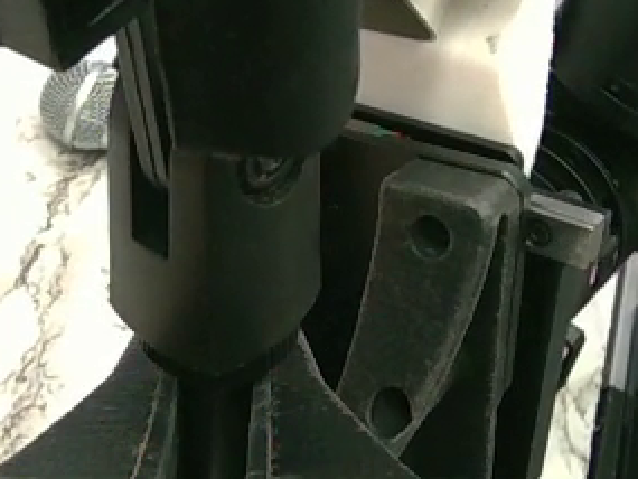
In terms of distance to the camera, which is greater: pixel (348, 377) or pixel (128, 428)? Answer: pixel (348, 377)
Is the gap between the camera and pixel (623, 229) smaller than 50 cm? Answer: Yes
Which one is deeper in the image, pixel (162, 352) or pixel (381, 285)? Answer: pixel (381, 285)
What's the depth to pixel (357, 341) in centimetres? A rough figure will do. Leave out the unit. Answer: 16
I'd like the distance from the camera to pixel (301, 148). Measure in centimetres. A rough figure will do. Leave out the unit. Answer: 7
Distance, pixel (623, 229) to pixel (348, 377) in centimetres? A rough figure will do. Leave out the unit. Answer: 10
